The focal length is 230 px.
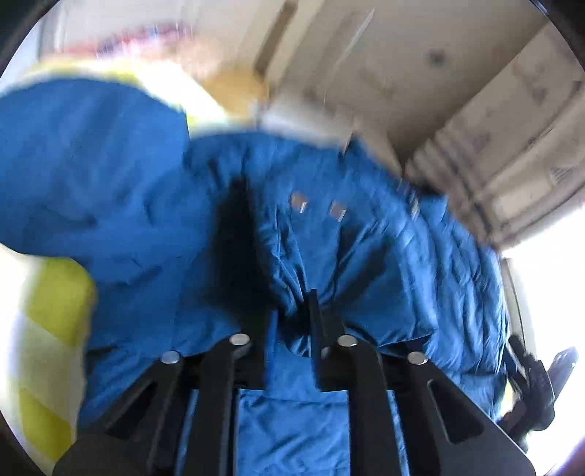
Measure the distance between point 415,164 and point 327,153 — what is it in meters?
0.677

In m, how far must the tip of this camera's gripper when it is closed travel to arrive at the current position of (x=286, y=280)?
0.017

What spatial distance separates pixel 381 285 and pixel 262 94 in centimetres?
74.6

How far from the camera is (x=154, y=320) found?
10.2 centimetres

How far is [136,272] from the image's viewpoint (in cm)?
10.6

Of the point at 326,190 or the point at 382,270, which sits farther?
the point at 326,190

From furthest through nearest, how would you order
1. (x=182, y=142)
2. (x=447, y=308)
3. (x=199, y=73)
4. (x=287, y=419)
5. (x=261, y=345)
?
(x=199, y=73), (x=447, y=308), (x=182, y=142), (x=287, y=419), (x=261, y=345)

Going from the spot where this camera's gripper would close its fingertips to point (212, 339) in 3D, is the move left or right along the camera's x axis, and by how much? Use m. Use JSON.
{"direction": "left", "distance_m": 0.046}

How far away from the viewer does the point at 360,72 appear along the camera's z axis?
27.28 inches

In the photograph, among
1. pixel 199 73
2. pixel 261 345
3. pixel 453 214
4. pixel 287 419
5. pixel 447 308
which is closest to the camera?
pixel 261 345

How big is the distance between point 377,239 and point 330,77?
0.863m

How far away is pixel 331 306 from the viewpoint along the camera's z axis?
14.4 cm

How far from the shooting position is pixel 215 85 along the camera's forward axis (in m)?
0.561

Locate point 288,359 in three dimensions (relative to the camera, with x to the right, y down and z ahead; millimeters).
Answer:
(-3, 72, 129)

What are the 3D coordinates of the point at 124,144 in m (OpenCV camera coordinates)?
(-0.113, -0.066, 0.109)

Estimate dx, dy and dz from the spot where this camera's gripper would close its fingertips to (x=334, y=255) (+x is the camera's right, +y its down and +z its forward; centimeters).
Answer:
(2.9, -2.6, 3.0)

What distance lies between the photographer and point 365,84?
2.406 ft

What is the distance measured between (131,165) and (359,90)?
95.1 centimetres

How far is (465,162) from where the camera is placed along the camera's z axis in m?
0.601

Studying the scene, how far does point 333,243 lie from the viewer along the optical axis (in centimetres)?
16.6

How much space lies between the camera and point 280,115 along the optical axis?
1.986 feet

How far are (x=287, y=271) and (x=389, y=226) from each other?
12.0 centimetres

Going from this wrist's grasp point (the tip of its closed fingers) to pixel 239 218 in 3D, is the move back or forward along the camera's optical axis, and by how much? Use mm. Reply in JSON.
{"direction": "forward", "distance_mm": 30}

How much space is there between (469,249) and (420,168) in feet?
1.790

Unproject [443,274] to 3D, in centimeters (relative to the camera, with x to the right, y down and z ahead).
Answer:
(17.7, 3.7, 22.4)

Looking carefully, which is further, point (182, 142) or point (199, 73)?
point (199, 73)

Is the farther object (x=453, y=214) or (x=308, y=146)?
(x=453, y=214)
